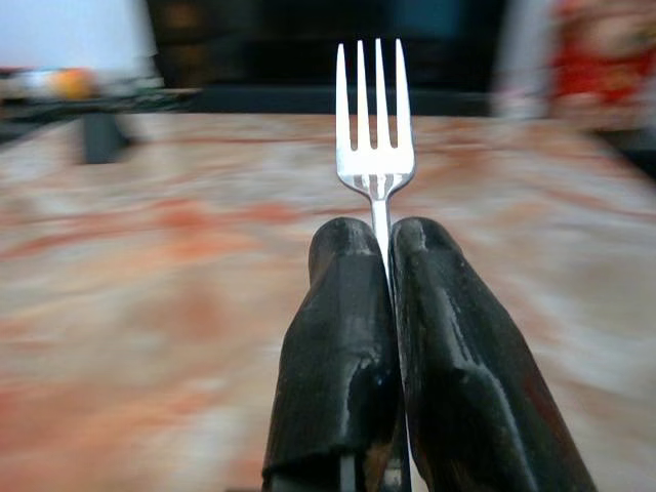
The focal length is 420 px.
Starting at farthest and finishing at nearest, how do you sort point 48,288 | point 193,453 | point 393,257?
1. point 48,288
2. point 193,453
3. point 393,257

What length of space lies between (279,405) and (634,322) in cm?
31.8

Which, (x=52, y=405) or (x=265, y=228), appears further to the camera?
(x=265, y=228)

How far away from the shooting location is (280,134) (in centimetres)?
77.7

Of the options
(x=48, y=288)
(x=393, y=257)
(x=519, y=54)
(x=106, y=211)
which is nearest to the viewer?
(x=393, y=257)

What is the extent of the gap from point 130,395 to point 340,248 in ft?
0.713

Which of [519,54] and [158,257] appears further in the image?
[519,54]

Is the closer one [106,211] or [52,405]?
[52,405]

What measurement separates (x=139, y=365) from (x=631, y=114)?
1033 mm

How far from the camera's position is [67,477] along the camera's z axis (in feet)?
0.664

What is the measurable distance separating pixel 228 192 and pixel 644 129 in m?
0.831

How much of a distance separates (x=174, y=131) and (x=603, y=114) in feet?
2.913

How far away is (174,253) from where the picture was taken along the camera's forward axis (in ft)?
1.242

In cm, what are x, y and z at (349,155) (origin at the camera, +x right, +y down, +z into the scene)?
(0.6, -2.6, 12.3)

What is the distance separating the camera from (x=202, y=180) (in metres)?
0.529

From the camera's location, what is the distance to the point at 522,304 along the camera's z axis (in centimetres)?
30.6

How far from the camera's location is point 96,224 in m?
0.431

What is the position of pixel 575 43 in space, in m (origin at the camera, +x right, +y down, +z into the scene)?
(0.527, -0.422, 0.874)

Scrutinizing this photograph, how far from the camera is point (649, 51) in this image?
85.8 centimetres

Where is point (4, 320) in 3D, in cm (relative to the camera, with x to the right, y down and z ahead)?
(-24.0, 5.8, 30.7)

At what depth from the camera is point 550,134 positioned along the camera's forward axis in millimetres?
823

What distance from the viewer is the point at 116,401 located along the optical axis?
0.239 m

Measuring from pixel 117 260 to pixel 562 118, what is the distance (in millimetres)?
899
